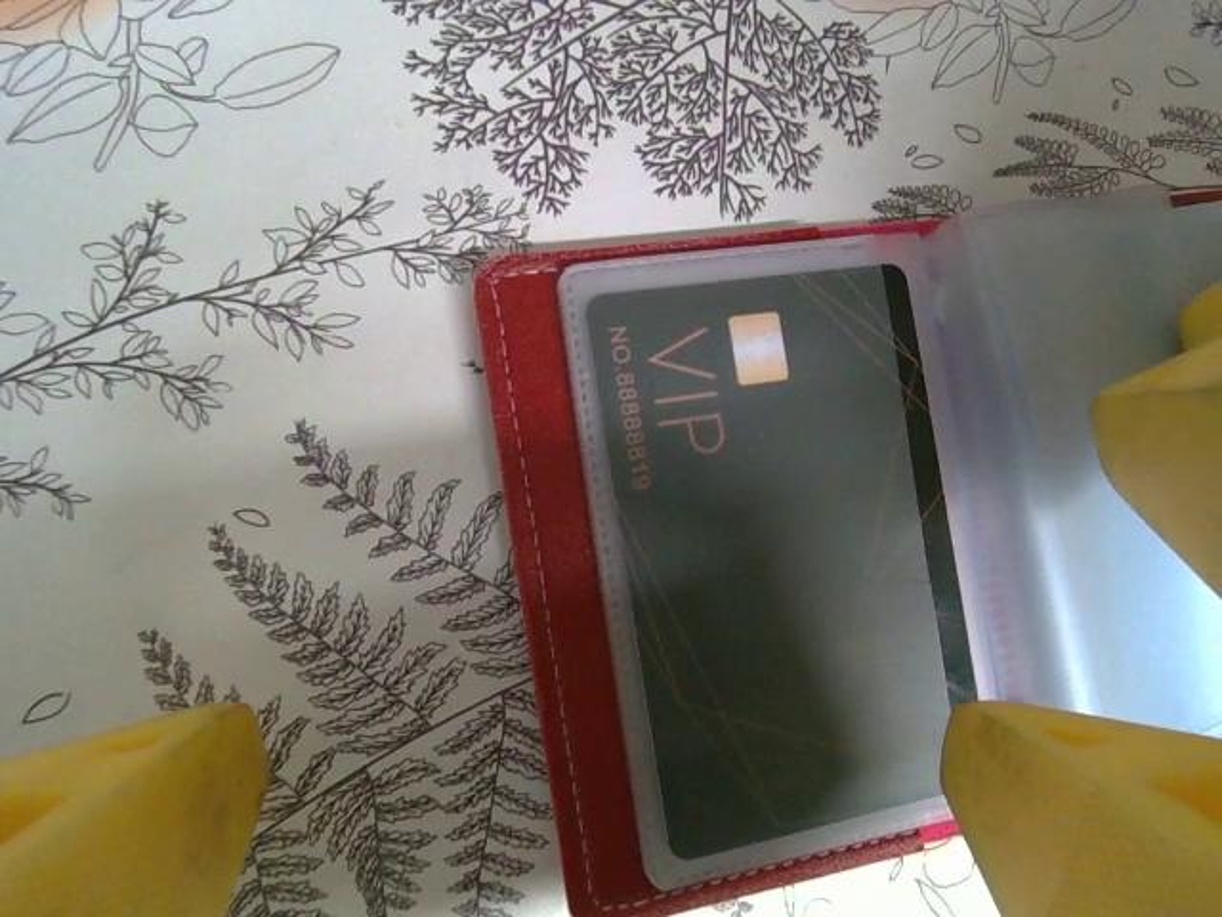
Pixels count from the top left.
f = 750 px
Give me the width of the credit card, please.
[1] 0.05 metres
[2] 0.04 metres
1

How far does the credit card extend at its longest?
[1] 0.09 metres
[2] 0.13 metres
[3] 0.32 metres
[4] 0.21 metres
1

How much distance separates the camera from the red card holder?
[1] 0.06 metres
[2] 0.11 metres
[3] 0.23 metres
2

